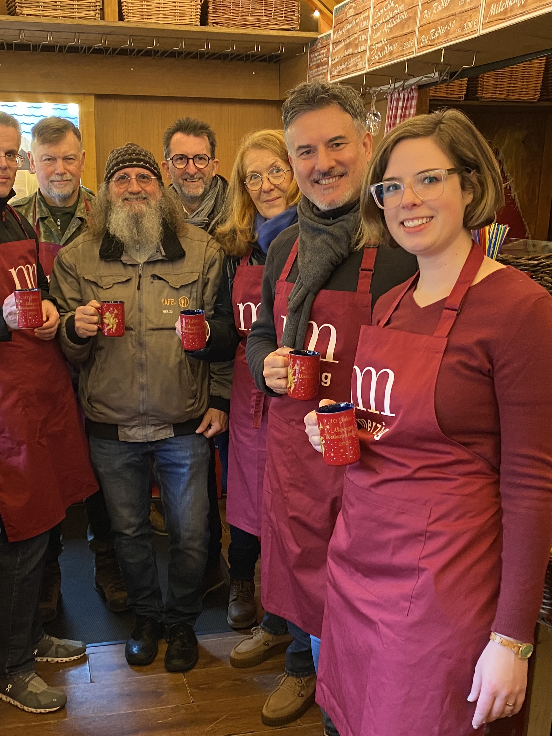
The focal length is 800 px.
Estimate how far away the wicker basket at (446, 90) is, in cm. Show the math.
Edge pixels: (429, 89), (466, 89)
True size ≈ 23.0 cm
Size in pixels = 466 − 429 = 37 px
Distance from the camera = focal length × true size / size in pixels = 800 × 23.0 / 37 = 497.3 cm
